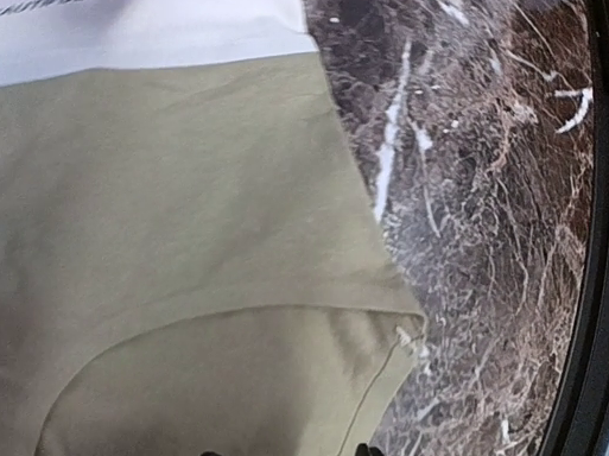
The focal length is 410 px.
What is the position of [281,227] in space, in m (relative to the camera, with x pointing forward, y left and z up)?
(0.131, 0.007, 0.000)

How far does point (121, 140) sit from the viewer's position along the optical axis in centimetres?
12.3

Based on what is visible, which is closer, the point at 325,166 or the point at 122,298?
the point at 122,298

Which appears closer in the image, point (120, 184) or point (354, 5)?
point (120, 184)

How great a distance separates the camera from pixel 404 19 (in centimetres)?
16.1

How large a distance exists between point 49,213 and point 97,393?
6.0 centimetres

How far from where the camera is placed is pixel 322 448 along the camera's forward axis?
4.80 inches

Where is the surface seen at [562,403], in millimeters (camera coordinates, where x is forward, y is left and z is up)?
(149, -120, -78)

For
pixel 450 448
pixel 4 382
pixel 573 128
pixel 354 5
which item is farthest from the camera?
pixel 573 128

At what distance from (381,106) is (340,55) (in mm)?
26

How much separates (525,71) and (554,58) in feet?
0.111

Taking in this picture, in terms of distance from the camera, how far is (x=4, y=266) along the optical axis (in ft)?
0.350

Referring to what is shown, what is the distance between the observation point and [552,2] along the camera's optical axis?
0.647ft

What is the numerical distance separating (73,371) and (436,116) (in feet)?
0.526

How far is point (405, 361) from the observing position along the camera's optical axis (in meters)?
0.134

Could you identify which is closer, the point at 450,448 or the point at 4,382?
the point at 4,382

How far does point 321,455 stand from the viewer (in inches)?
4.77

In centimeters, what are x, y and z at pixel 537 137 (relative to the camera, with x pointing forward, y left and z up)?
(16.8, -11.0, 4.4)

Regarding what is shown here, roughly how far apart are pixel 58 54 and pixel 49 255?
0.075 meters

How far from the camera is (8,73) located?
0.116m

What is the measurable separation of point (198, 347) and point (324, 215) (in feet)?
0.193

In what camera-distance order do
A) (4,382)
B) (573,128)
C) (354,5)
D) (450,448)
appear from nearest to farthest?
(4,382), (450,448), (354,5), (573,128)

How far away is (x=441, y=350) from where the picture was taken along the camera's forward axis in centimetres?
13.8
